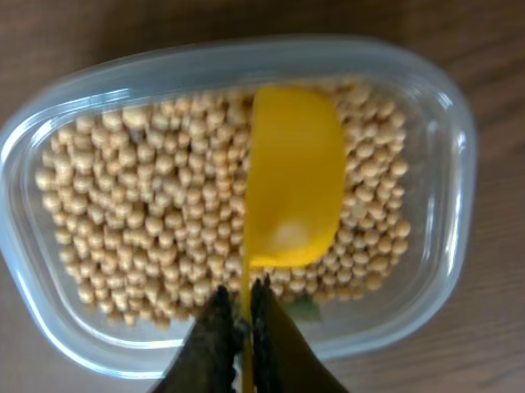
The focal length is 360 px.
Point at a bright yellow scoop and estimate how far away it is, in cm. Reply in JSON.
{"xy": [296, 172], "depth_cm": 12.0}
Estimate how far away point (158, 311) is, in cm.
15.4
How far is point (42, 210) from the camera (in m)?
0.130
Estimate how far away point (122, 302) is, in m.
0.150
